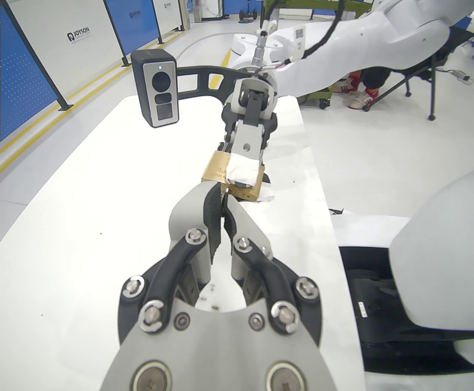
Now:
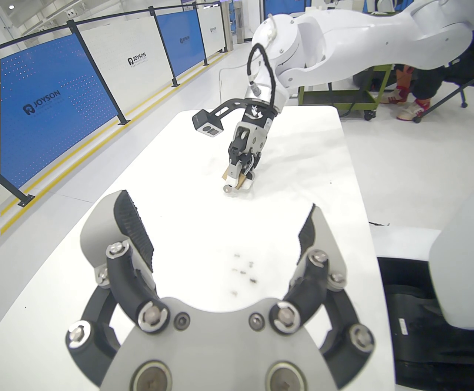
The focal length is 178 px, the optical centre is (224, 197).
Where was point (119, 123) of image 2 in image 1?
[60, 108]
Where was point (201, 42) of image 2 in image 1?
[154, 18]
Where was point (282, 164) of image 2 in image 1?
hidden
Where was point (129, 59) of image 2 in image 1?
[69, 34]
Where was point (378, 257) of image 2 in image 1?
[340, 247]
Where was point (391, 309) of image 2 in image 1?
[351, 293]
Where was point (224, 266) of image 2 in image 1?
hidden
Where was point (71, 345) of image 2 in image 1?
on the gripper
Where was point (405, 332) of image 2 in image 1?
[364, 315]
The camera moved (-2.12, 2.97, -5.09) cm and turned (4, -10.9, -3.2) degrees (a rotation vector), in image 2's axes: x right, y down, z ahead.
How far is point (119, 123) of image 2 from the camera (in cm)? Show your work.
In image 1: (60, 108)
Lens distortion: too large to triangulate
Depth by eye ≈ 224.8 cm
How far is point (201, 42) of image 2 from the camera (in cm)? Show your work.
In image 1: (154, 18)
Lens distortion: too large to triangulate
Depth by eye ≈ 335.2 cm
